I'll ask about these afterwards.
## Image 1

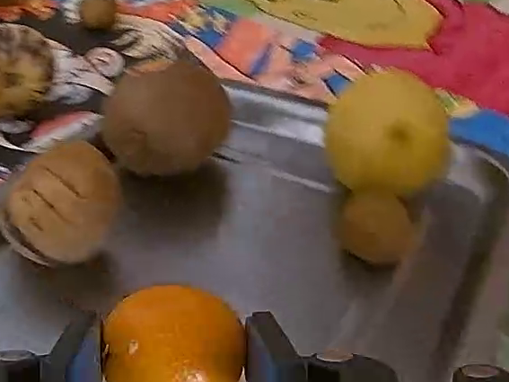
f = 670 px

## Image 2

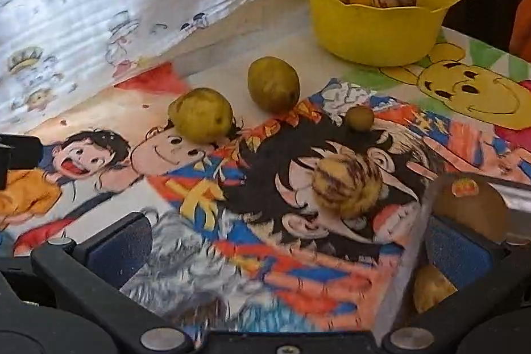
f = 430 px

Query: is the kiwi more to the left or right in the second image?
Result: right
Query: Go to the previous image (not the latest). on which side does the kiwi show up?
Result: left
